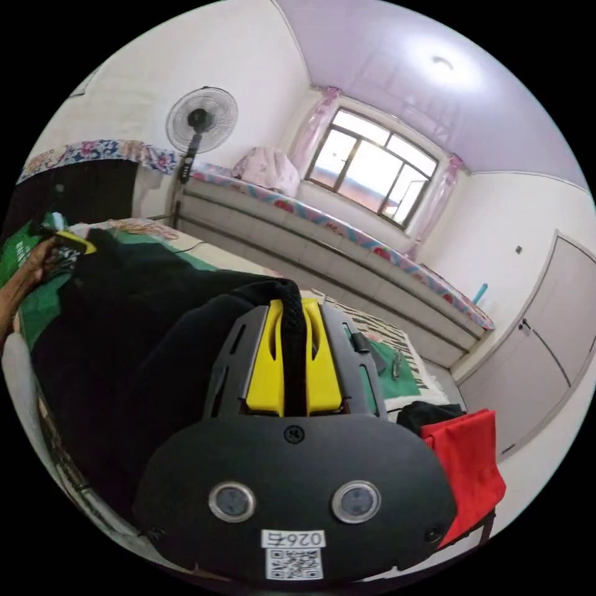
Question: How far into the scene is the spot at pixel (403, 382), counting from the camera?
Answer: 58.9 centimeters

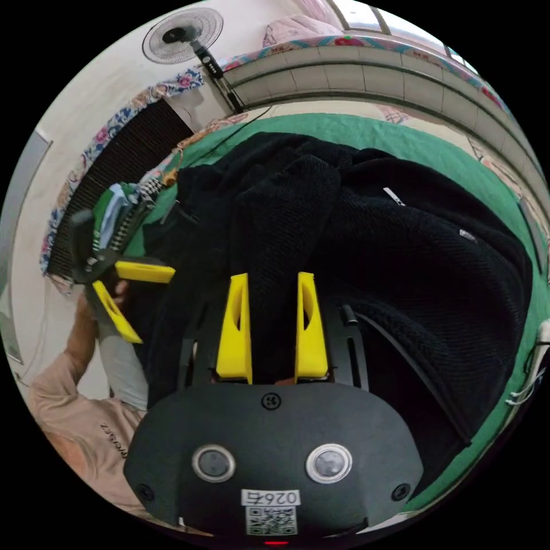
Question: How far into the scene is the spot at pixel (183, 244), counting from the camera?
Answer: 26.7 centimeters

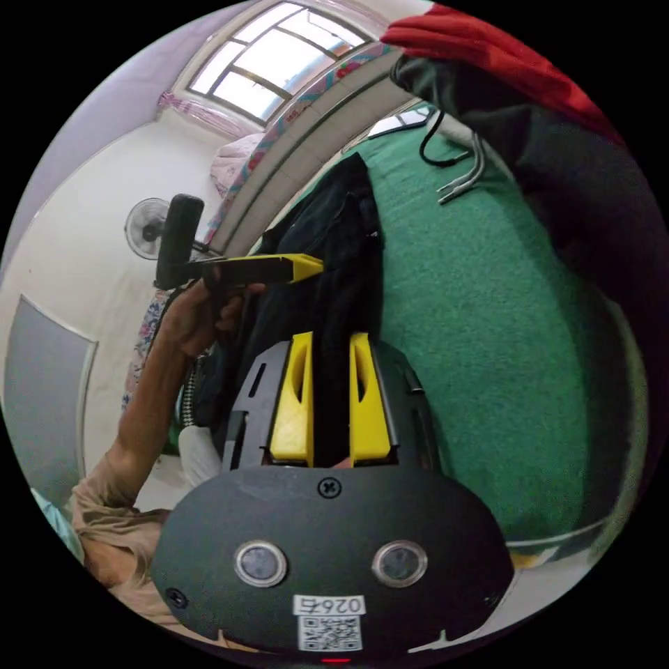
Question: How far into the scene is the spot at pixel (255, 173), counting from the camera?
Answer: 101.9 centimeters

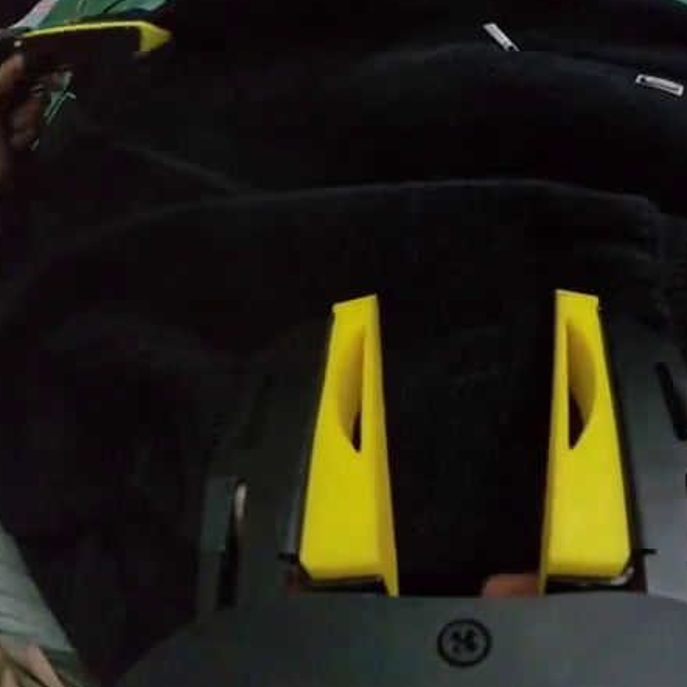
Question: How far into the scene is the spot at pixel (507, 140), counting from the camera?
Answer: 18.6 centimeters

